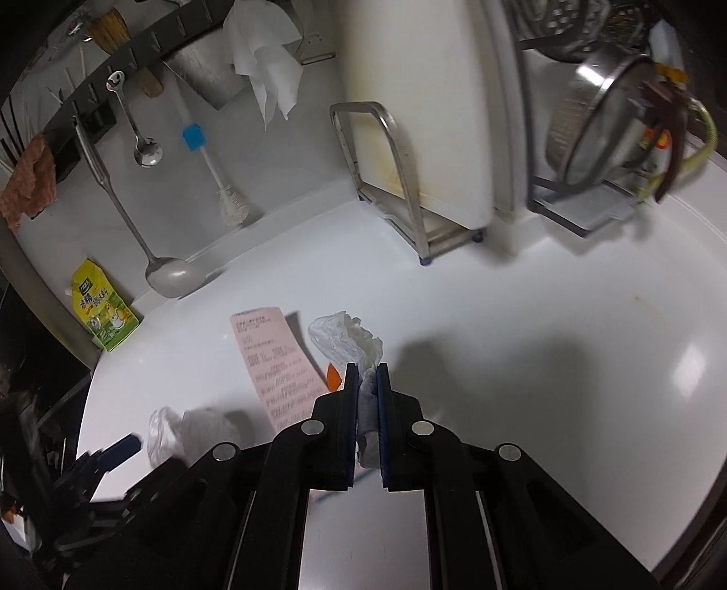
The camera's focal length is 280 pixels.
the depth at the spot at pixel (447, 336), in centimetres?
22 cm.

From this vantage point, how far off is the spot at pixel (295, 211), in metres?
0.42 m.

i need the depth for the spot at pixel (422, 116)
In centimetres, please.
16 cm.

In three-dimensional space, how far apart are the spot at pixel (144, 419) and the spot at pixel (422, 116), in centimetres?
43 cm.

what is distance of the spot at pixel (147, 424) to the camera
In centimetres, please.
24 cm.

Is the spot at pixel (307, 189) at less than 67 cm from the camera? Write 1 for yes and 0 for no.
1

